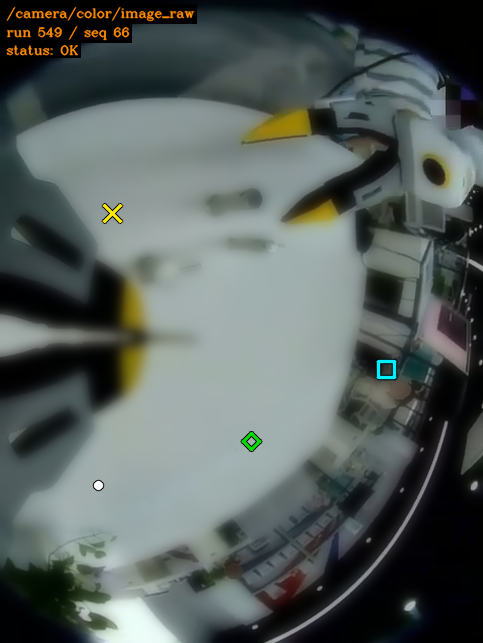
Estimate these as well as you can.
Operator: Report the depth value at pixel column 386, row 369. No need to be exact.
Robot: Around 192 cm
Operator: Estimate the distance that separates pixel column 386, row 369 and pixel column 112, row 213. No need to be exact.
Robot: Around 254 cm
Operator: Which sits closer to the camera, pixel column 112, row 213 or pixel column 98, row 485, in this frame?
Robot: Pixel column 112, row 213
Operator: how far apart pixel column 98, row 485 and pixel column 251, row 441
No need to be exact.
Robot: Around 33 cm
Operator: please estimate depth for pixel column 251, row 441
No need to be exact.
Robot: Around 42 cm
